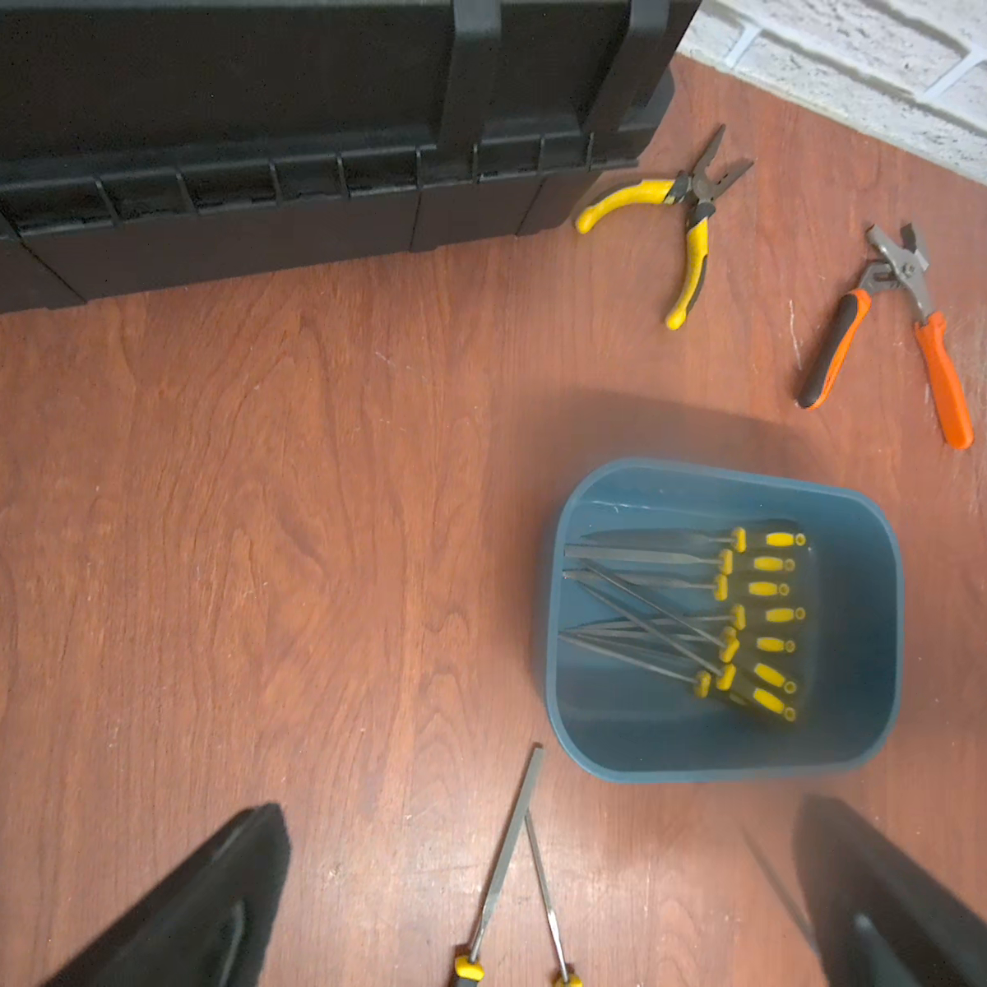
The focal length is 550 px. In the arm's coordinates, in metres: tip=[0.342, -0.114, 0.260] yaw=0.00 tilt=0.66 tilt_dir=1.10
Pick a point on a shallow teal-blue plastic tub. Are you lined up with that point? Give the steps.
Shallow teal-blue plastic tub: pixel (637, 731)
Going straight down, the gripper lands at: (408, 644)
Offset right in the picture ≈ 0.136 m
Offset up in the picture ≈ -0.053 m
Picture right, in the arm's axes = (cos(yaw), sin(yaw)) = (cos(0.00), sin(0.00)) = (1.000, 0.000)
Picture up, in the arm's axes = (-sin(yaw), cos(yaw)) = (0.000, 1.000)
Move = offset right × picture right + offset up × picture up = 0.136 × (1.000, 0.000) + (-0.053) × (0.000, 1.000) = (0.136, -0.053) m
Goal = tip + move = (0.342, -0.114) + (0.136, -0.053) = (0.478, -0.167) m
Length of the move = √(0.136² + (-0.053)²) = 0.146 m
Lined up (within 0.02 m)? 0.146 ≥ 0.02, so no
